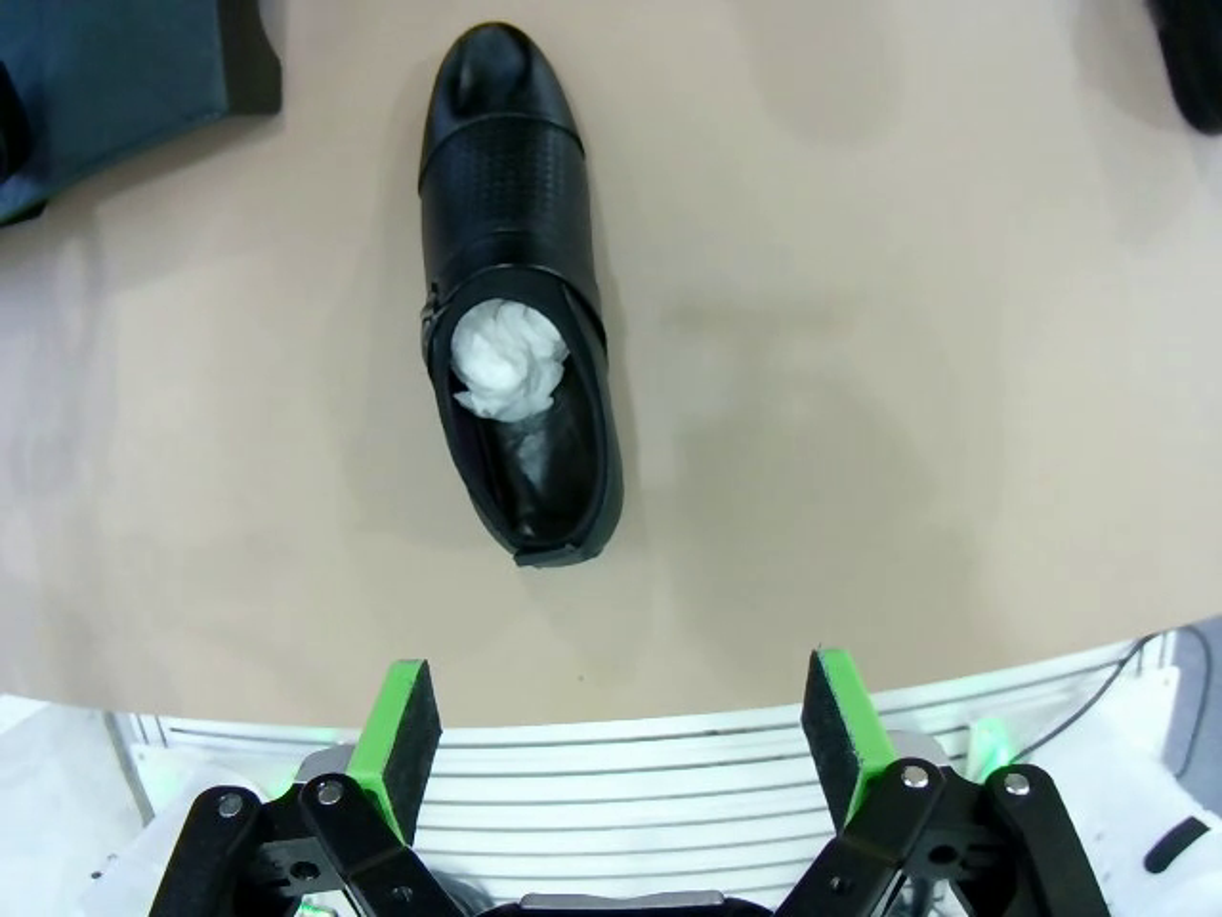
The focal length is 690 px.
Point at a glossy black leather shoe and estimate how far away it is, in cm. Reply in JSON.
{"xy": [503, 163], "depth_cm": 29.1}
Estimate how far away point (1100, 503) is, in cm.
34.9
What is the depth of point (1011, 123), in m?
0.317
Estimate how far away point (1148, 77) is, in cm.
29.9
